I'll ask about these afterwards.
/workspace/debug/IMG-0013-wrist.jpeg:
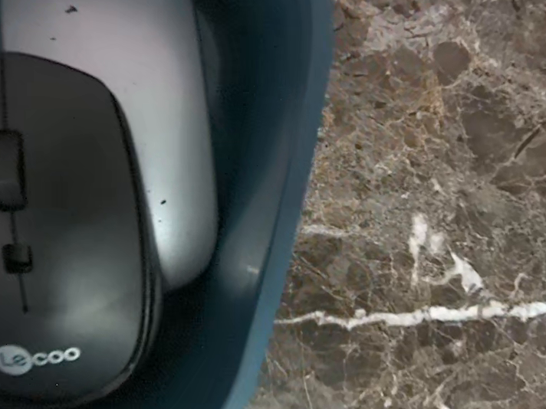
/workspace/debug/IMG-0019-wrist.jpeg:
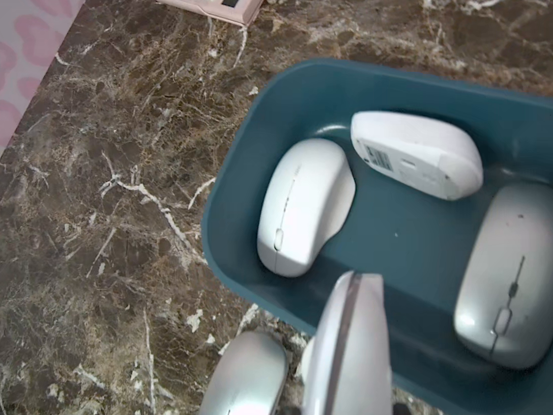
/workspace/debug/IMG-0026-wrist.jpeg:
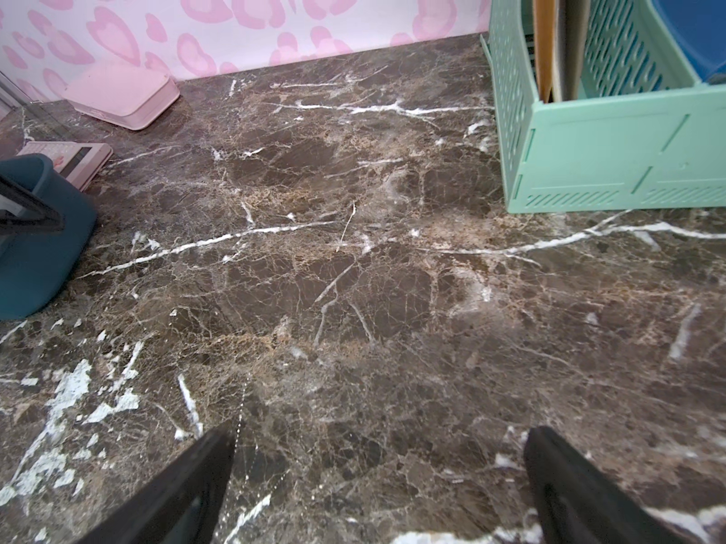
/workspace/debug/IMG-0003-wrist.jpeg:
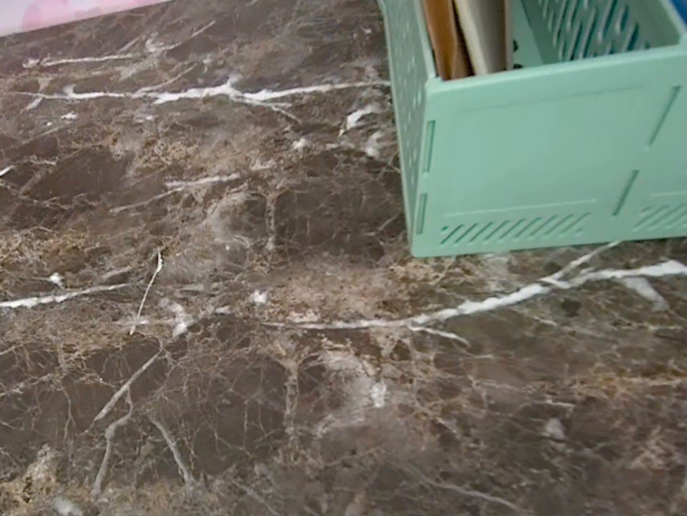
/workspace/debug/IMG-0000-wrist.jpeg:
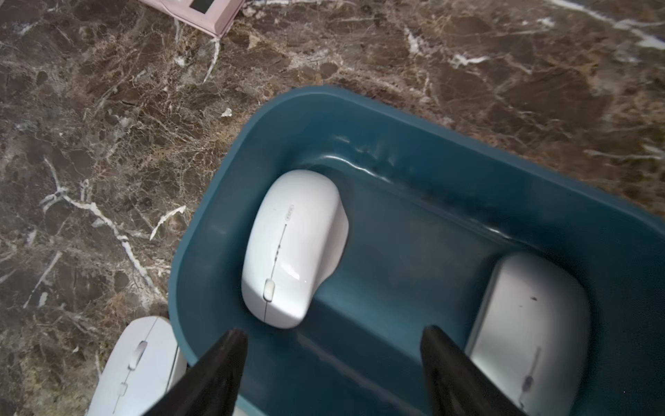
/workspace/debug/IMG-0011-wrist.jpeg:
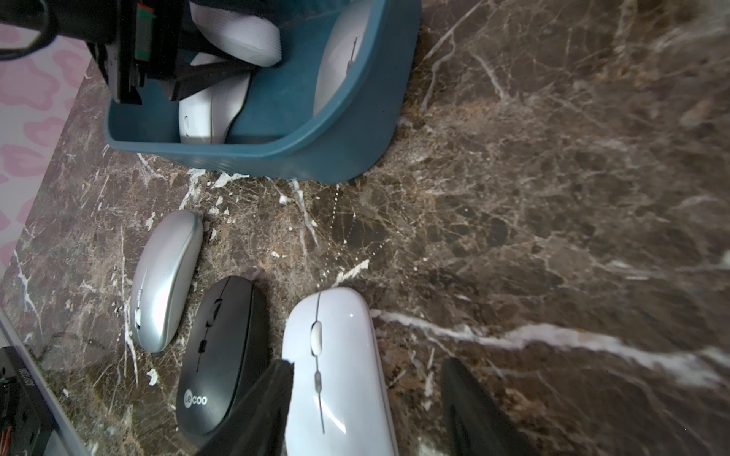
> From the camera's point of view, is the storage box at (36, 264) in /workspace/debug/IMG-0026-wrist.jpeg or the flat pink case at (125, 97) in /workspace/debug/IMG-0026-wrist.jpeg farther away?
flat pink case
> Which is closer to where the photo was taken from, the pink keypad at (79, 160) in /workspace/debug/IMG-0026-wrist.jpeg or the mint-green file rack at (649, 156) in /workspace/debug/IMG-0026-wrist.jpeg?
mint-green file rack
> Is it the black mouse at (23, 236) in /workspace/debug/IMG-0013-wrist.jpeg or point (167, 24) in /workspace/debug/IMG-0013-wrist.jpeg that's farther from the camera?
point (167, 24) in /workspace/debug/IMG-0013-wrist.jpeg
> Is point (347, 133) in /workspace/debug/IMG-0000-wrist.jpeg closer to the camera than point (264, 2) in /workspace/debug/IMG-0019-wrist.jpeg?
Yep
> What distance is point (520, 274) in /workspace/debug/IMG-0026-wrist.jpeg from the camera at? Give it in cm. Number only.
22.5
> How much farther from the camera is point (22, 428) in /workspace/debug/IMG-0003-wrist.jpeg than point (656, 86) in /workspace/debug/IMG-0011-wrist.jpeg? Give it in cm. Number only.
12.5
